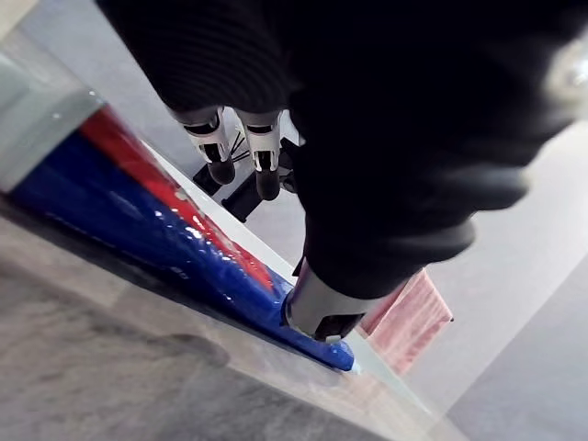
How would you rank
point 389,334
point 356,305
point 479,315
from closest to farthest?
point 356,305, point 389,334, point 479,315

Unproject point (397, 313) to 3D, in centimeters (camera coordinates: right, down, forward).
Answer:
(27.2, 23.8, 79.8)

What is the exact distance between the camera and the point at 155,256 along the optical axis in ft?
0.254

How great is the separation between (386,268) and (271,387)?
0.177 ft

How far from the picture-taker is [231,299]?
0.311 feet

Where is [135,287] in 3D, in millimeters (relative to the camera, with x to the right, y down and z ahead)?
(-44, 15, 74)

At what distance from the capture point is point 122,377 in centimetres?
5.5

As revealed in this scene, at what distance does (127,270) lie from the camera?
7.6 cm

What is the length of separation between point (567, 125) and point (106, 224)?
0.325 feet

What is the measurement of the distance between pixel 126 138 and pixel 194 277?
4.2 centimetres

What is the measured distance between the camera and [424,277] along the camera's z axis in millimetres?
798

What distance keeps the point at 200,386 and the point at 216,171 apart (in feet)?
0.471

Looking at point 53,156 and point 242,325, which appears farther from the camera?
point 242,325

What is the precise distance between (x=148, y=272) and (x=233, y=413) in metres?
0.046

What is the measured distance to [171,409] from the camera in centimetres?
6.2

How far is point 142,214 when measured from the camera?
7.2cm

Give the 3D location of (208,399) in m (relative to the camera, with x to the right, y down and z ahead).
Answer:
(-0.024, 0.043, 0.072)

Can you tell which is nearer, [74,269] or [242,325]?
[74,269]

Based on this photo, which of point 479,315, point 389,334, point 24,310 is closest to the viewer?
point 24,310

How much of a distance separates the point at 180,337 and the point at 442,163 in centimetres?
7.2

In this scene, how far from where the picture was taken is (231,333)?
0.097m

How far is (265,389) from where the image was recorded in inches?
3.41

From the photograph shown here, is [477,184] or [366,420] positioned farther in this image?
[366,420]
